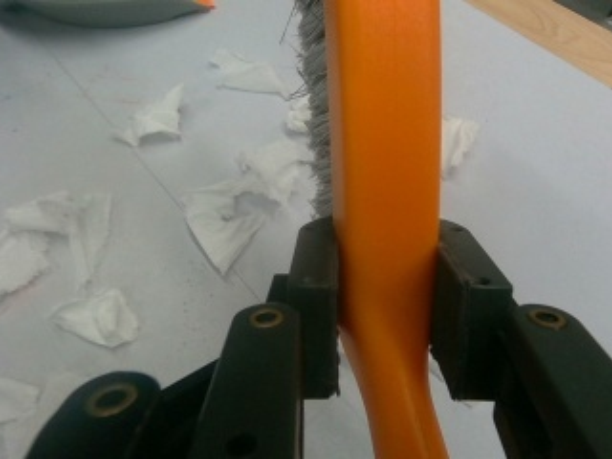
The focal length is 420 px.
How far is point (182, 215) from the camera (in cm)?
24.8
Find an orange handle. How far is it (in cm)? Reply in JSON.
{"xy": [381, 33], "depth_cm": 8.1}
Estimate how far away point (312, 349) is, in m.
0.078
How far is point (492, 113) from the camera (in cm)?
29.5
